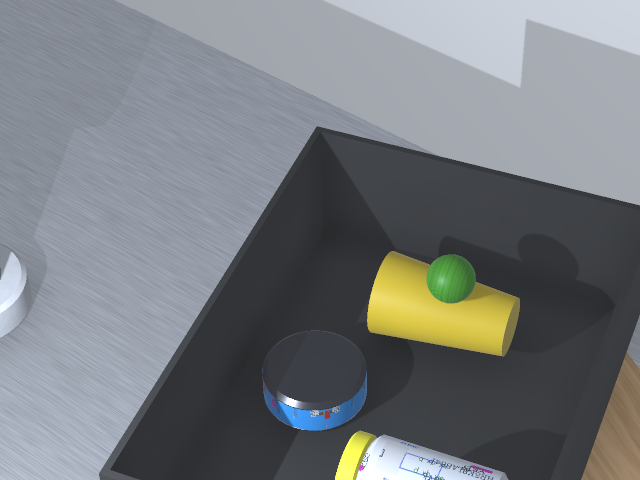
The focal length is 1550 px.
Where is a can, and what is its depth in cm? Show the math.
Position in the image: (314, 380)
Edges: (263, 380), (366, 380)
Apparent span = 366 − 263 = 103 px
True span ≈ 8.3 cm
Distance from the camera = focal length × true span ÷ apparent span = 1550 × 8.3 ÷ 103 = 124.9 cm
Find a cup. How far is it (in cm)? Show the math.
Position in the image: (434, 318)
Edges: (372, 289), (515, 325)
Apparent span = √((515 − 372)² + (325 − 289)²) = 147 px
True span ≈ 12.2 cm
Distance from the camera = focal length × true span ÷ apparent span = 1550 × 12.2 ÷ 147 = 128.6 cm
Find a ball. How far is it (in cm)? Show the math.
Position in the image: (451, 278)
Edges: (440, 257), (461, 300)
Apparent span = √((461 − 440)² + (300 − 257)²) = 48 px
True span ≈ 3.8 cm
Distance from the camera = focal length × true span ÷ apparent span = 1550 × 3.8 ÷ 48 = 122.7 cm
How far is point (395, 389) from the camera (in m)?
1.281
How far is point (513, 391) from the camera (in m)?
1.276
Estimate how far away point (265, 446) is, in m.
1.242
